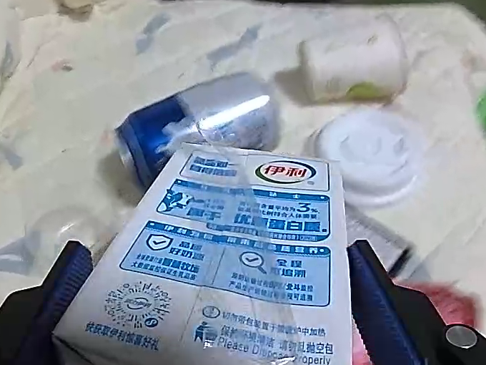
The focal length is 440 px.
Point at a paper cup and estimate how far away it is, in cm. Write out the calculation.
Location: (351, 62)
Edge pixels: (343, 32), (366, 99)
Size in pixels = √((366 − 343)² + (99 − 32)²) = 71 px
Actual size ≈ 6.0 cm
Distance = focal length × actual size ÷ size in pixels = 440 × 6.0 ÷ 71 = 37.2 cm
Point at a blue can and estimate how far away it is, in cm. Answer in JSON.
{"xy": [201, 119], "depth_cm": 29.3}
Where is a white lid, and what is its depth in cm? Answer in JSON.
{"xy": [365, 152], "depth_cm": 31.3}
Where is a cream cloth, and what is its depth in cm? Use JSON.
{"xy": [72, 73], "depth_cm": 45.8}
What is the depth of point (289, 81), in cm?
40.9
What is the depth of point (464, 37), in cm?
42.8
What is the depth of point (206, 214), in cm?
12.3
